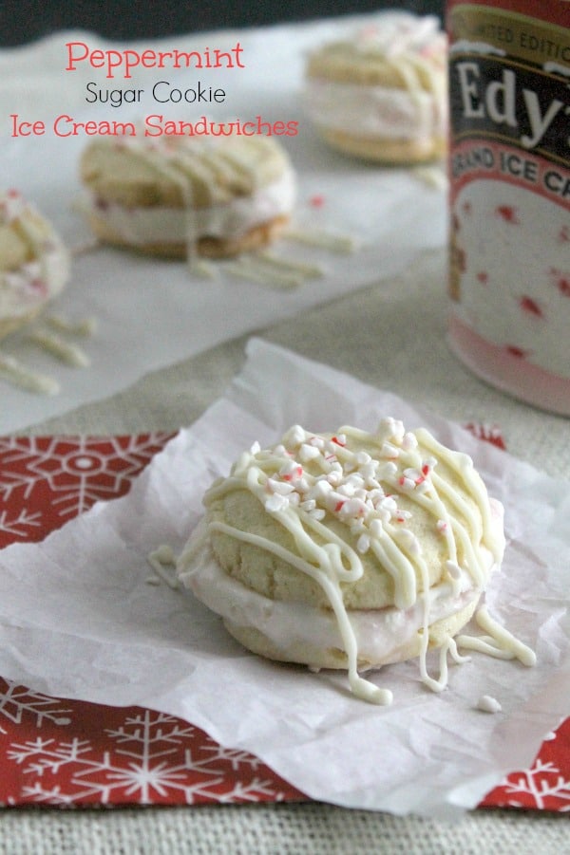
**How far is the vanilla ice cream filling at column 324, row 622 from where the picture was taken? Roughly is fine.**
Approx. 40 centimeters.

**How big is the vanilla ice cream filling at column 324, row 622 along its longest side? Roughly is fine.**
Approx. 7 centimeters.

